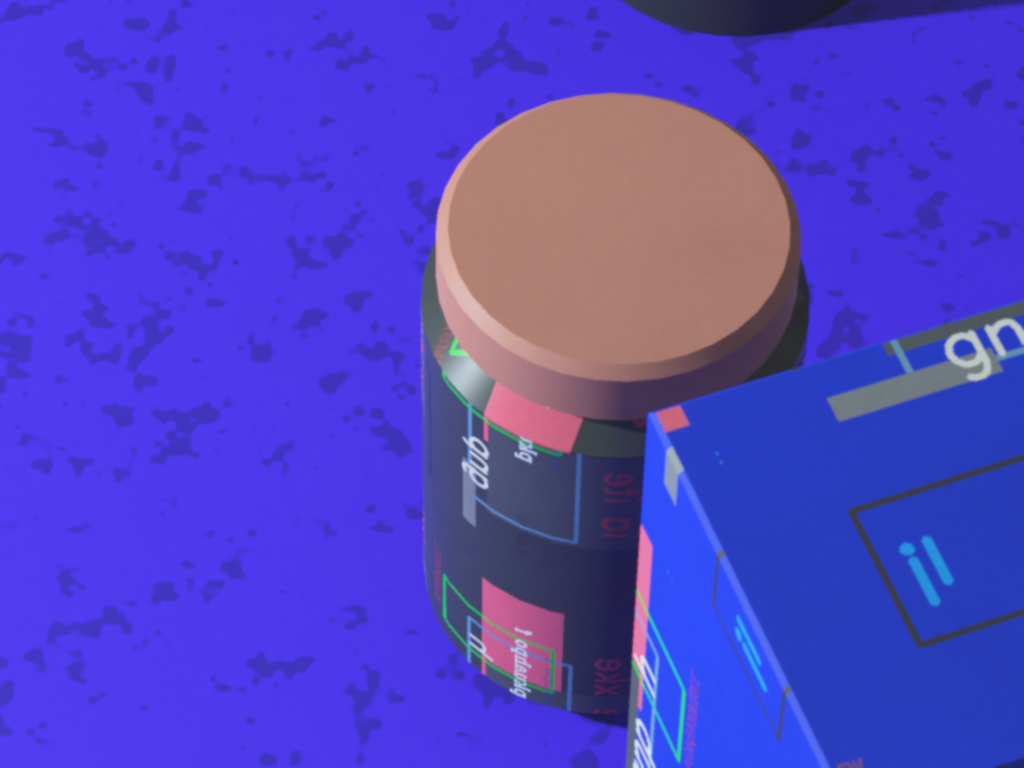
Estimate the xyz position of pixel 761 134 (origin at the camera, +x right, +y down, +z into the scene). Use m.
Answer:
(0.051, -0.051, 0.857)

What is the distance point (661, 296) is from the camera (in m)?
0.70

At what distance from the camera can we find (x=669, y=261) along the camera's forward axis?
0.70 meters

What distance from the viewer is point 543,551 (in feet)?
2.39

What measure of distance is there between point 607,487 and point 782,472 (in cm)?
14.8

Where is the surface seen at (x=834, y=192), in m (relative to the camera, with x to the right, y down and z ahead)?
(0.065, -0.039, 0.848)

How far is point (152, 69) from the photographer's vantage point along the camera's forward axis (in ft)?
2.84

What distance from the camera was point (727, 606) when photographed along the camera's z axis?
0.56m

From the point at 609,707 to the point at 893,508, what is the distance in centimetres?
21.3

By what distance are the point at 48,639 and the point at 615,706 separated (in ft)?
0.35

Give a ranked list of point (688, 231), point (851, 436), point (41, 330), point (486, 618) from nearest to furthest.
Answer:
point (851, 436), point (688, 231), point (486, 618), point (41, 330)

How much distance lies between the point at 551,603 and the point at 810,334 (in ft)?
0.37

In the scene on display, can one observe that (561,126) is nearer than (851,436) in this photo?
No

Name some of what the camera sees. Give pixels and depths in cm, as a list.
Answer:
- jar [568,359]: 68.9 cm

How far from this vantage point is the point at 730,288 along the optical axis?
698 millimetres

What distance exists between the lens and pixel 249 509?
80.1cm

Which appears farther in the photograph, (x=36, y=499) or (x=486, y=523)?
(x=36, y=499)

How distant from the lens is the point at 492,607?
752mm
